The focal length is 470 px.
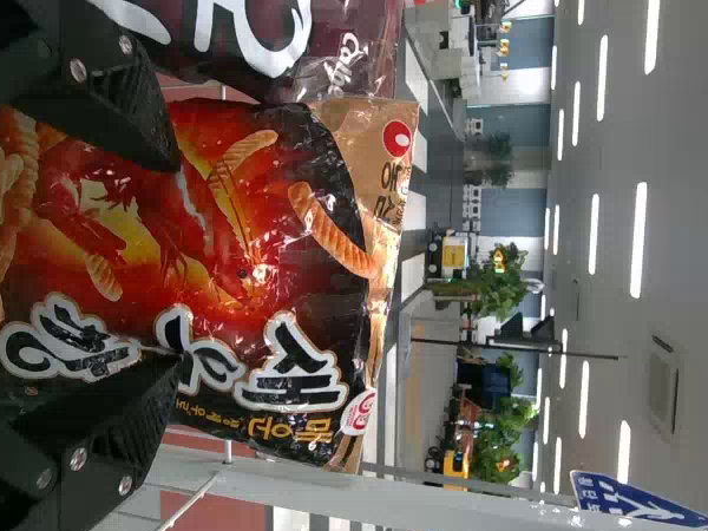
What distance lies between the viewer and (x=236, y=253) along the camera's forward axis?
0.547 feet

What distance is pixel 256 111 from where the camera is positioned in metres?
0.175

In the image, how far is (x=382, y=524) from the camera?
8.55 inches

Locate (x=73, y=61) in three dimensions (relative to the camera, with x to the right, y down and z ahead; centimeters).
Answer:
(-6.6, -4.8, 10.7)

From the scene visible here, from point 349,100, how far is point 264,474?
18.0 centimetres

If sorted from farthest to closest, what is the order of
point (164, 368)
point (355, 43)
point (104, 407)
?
point (355, 43), point (164, 368), point (104, 407)

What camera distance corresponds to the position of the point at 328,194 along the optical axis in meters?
0.175

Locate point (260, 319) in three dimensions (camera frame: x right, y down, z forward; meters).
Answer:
(-0.035, 0.020, 0.175)

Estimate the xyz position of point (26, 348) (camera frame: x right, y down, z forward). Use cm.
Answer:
(-12.2, 3.1, 17.2)

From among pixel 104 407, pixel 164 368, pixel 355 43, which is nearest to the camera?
pixel 104 407

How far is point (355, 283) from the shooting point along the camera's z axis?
0.185 m

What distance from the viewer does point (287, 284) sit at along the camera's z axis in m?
0.175

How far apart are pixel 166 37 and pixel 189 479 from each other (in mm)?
206

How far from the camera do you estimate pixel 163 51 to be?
0.170 meters

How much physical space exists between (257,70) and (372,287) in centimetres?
9.8

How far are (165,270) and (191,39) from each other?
0.085 meters

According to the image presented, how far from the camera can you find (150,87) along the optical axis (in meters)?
0.140

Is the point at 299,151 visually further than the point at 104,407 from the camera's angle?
Yes

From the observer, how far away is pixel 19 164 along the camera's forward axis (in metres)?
0.166

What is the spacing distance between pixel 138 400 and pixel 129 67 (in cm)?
9.3

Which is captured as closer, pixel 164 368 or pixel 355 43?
pixel 164 368

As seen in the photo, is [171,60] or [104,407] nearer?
[104,407]

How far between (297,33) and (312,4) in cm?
1.3
